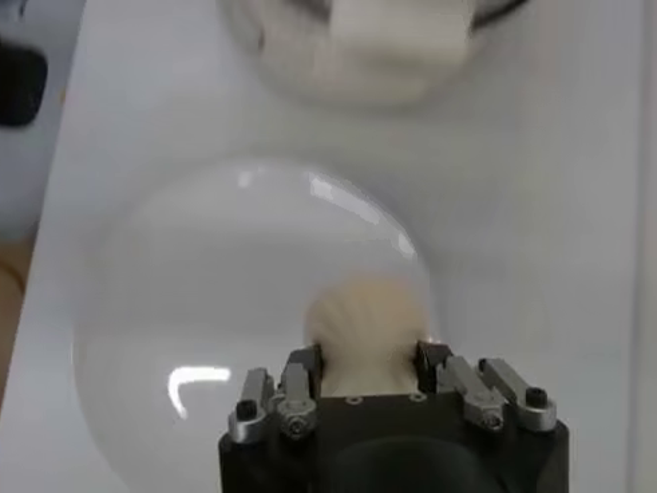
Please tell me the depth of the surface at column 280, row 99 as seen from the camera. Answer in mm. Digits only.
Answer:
440
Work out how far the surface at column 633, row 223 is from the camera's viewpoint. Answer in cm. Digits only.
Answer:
48.2
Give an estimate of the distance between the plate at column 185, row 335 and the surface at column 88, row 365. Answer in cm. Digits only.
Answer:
7.9
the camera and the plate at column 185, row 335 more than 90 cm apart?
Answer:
no
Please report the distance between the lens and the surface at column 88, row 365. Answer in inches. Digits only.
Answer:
14.8
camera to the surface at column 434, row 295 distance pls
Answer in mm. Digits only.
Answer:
439
